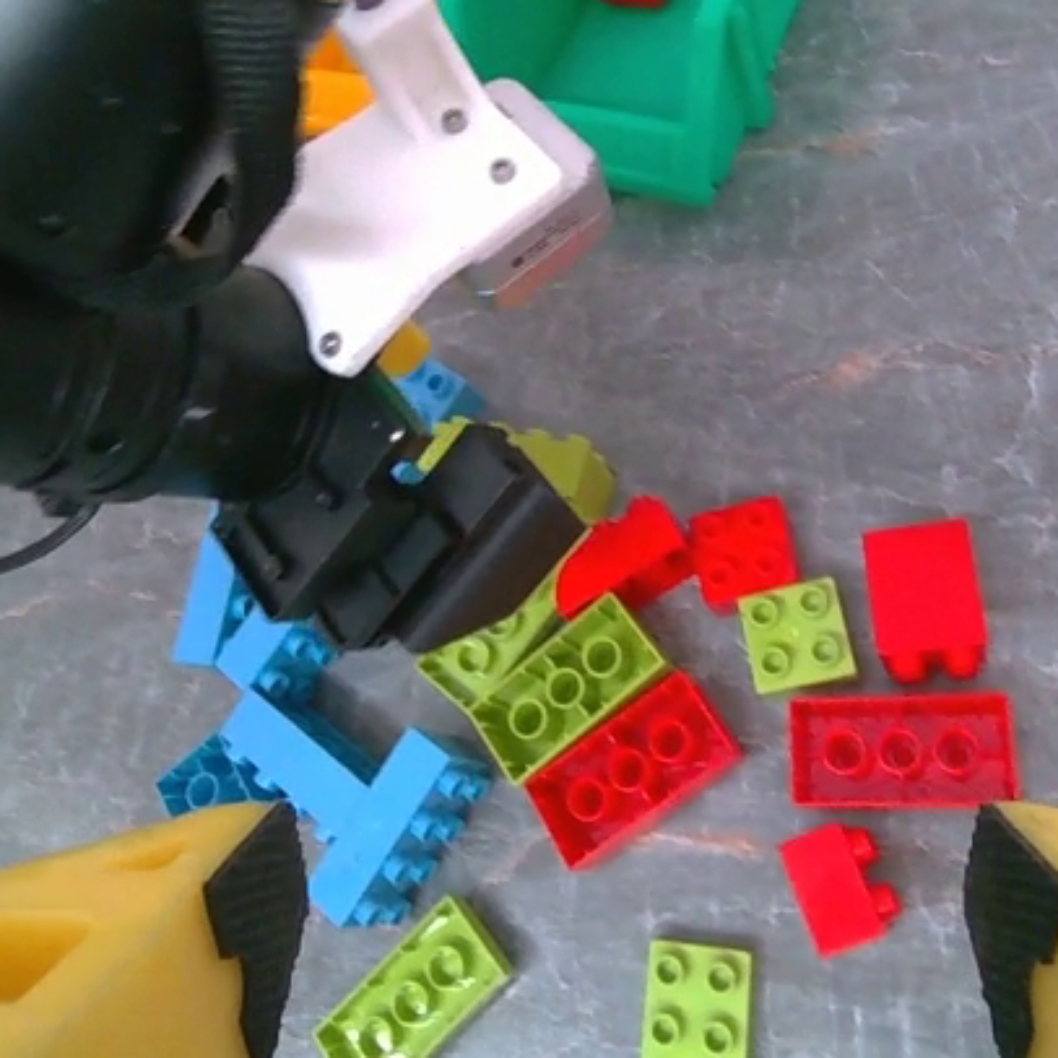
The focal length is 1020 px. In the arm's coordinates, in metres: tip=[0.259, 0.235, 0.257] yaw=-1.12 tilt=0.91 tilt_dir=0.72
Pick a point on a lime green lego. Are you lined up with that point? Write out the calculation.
Lime green lego: at (443, 976)
Going straight down, the gripper lands at: (886, 884)
Gap right in the picture: about -0.145 m
Gap up in the picture: about -0.026 m
Picture right, in the arm's axes = (cos(yaw), sin(yaw)) = (cos(-1.12), sin(-1.12)) = (0.436, -0.900)
Picture up, in the arm's axes = (-sin(yaw), cos(yaw)) = (0.900, 0.436)
Move = gap right * picture right + gap up * picture up = -0.145 * (0.436, -0.900) + (-0.026) * (0.900, 0.436) = (-0.087, 0.119) m
New position = tip + move = (0.259, 0.235) + (-0.087, 0.119) = (0.172, 0.354) m
Length of the move = sqrt((-0.087)^2 + 0.119^2) = 0.147 m
Lined up (within 0.02 m)? 0.147 >= 0.02, so no
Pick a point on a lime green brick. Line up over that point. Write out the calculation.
Lime green brick: at (697, 1022)
Going straight down, the gripper lands at: (886, 884)
Gap right in the picture: about -0.060 m
Gap up in the picture: about -0.037 m
Picture right, in the arm's axes = (cos(yaw), sin(yaw)) = (cos(-1.12), sin(-1.12)) = (0.436, -0.900)
Picture up, in the arm's axes = (-sin(yaw), cos(yaw)) = (0.900, 0.436)
Move = gap right * picture right + gap up * picture up = -0.060 * (0.436, -0.900) + (-0.037) * (0.900, 0.436) = (-0.059, 0.038) m
New position = tip + move = (0.259, 0.235) + (-0.059, 0.038) = (0.200, 0.273) m
Length of the move = sqrt((-0.059)^2 + 0.038^2) = 0.070 m
Lined up before the move (within 0.02 m)? 0.070 >= 0.02, so no
